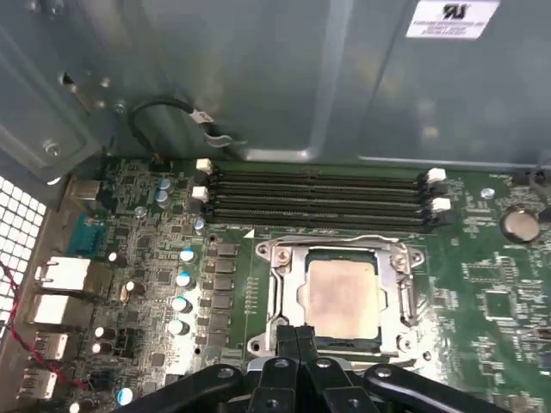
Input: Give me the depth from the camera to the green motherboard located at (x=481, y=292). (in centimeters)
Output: I'd estimate 19.9 cm.
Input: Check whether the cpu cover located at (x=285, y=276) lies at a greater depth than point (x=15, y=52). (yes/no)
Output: Yes.
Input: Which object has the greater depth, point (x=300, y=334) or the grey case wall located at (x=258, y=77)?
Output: The grey case wall located at (x=258, y=77), by depth.
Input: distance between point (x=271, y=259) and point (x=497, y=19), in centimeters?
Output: Roughly 15.4 cm.
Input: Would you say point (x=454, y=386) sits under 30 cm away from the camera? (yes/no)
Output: Yes.
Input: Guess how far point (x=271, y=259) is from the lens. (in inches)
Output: Around 8.0 in.
